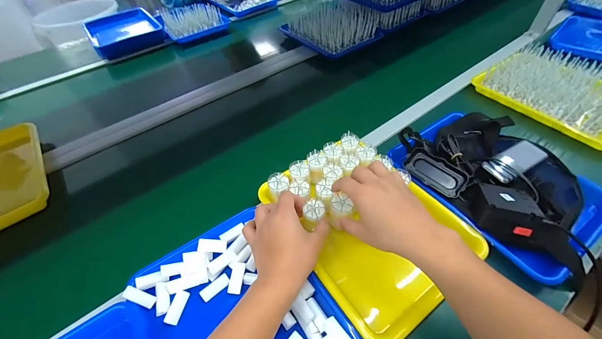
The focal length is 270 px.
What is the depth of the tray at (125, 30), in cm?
109.3
